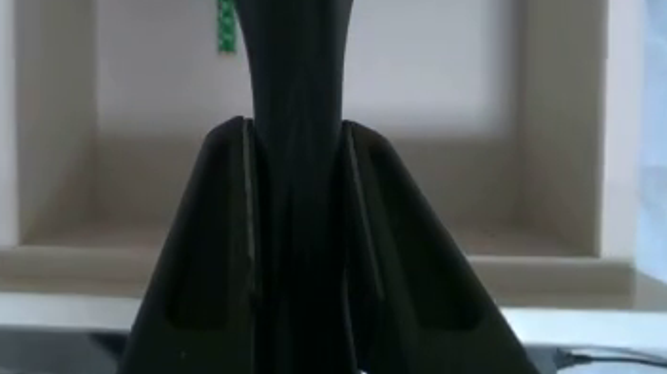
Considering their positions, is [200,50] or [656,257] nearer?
[200,50]

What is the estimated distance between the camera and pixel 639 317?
339 millimetres

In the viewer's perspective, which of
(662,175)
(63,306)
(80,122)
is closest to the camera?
(63,306)

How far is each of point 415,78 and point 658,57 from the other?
52.5cm

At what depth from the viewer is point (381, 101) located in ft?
1.593

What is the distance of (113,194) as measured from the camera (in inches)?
18.80

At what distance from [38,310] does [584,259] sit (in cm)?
31.0

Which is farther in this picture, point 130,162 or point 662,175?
point 662,175

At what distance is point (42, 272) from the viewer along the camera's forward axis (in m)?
0.342

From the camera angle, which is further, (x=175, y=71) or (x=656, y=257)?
(x=656, y=257)

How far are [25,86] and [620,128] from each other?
0.348m

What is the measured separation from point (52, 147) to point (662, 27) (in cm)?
79.2

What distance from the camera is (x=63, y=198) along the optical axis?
410 mm

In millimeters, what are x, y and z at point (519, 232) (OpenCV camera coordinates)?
(128, 32, 456)

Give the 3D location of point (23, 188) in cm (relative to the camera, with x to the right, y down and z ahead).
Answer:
(-18.6, 0.2, 34.9)

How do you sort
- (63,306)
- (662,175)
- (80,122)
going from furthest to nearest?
(662,175)
(80,122)
(63,306)

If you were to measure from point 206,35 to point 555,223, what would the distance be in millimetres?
288

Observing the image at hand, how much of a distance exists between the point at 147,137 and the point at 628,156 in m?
0.332

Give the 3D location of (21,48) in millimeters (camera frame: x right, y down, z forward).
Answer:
(-185, -82, 340)

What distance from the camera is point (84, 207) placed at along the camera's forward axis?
44.6 cm

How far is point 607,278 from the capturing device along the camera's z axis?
14.78 inches

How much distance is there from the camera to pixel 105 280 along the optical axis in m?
0.342

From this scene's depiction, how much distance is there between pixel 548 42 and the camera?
434mm
